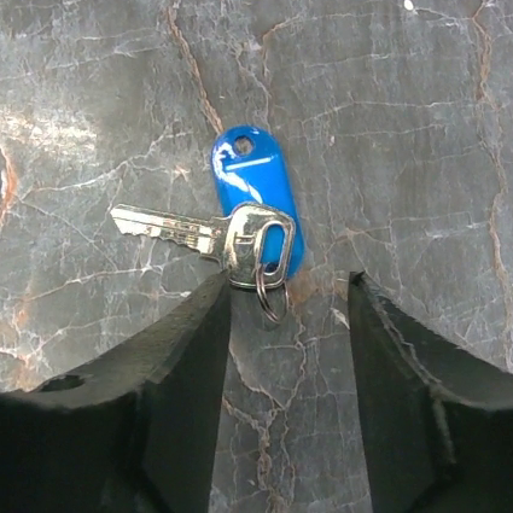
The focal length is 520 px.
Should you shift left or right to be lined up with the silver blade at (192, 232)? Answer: left
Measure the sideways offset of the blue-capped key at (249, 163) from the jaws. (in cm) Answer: 1.2 to the left
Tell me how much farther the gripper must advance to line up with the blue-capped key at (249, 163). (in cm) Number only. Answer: 3.2
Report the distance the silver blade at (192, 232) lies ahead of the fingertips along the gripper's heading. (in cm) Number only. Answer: 1.4
